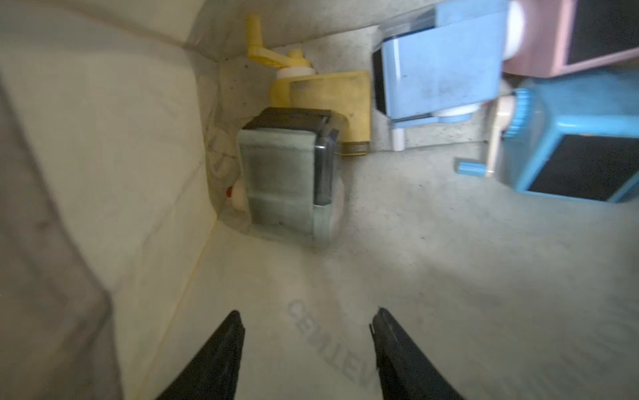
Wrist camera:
Operator: How far off is the spot at 492,88 from whoever took this picture?
Robot: 14.2 cm, roughly.
Operator: Give the depth of the spot at 521,102 relative to the camera.
Robot: Somewhere near 15.3 cm.
Operator: How far back from the lens is the spot at 467,181?
Robot: 17.9 cm.
Operator: Estimate how far from the lens the spot at 410,101 is.
Robot: Close to 15.6 cm.
Operator: Say the depth of the spot at 423,357.
Robot: Close to 6.8 cm.
Operator: how far is it the spot at 521,102 to the spot at 527,54
Robot: approx 2.7 cm
